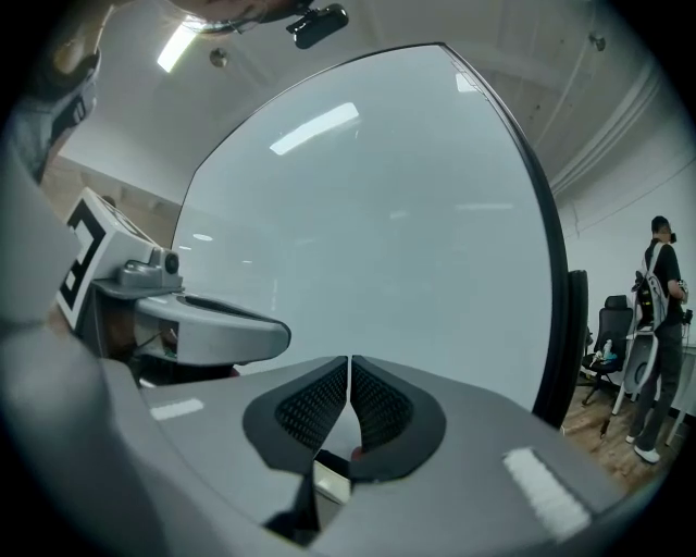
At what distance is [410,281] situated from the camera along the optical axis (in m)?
0.160

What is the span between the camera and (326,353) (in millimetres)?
193

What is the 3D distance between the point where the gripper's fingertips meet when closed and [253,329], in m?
0.059

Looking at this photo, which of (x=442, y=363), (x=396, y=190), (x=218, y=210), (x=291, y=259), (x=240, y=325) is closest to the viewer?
(x=240, y=325)

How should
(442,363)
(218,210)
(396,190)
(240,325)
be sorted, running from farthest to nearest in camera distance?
1. (218,210)
2. (396,190)
3. (442,363)
4. (240,325)

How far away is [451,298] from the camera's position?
0.463 feet

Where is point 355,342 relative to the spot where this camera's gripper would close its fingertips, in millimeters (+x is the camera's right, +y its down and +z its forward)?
(13, 21, 73)

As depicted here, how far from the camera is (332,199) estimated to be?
21.0cm

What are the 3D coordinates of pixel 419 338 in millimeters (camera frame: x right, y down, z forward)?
(69, 62, 151)

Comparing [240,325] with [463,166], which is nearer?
[240,325]

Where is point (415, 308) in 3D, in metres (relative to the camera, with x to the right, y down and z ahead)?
(0.065, 0.032, 0.155)

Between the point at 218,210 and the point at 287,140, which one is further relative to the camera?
the point at 218,210

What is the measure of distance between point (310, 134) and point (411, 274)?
313mm

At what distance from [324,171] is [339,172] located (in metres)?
0.029

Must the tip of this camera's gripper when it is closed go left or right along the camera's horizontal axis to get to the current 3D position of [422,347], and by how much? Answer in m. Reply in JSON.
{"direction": "right", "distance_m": 0.079}

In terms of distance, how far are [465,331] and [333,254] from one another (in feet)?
0.547

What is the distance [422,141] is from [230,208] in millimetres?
417

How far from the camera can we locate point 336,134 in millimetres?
223

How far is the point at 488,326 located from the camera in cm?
12.2

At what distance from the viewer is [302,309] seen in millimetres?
212

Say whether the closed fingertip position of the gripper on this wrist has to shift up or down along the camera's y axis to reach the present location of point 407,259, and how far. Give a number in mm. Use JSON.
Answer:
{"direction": "up", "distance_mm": 71}

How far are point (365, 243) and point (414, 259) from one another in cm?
5.7

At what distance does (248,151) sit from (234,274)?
0.344m

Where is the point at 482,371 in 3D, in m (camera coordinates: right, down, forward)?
(0.126, 0.091, 0.119)

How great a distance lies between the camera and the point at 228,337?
8.1 cm

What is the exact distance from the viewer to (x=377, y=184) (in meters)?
0.185
